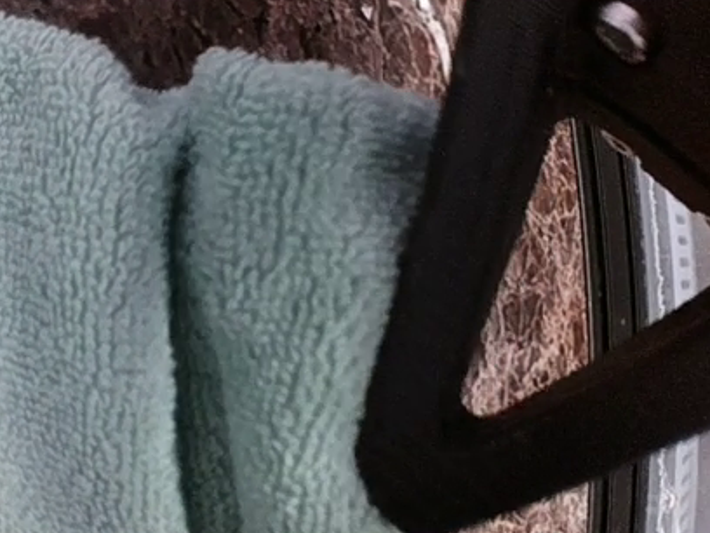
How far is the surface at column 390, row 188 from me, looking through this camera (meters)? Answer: It's 0.067 m away.
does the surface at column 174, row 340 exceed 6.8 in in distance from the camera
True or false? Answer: false
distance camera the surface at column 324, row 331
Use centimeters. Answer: About 6.8 cm.
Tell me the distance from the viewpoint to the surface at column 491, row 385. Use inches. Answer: Roughly 6.2 in.
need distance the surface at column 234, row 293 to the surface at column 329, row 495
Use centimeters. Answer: About 2.7 cm apart.
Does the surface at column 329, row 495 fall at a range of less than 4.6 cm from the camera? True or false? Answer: false
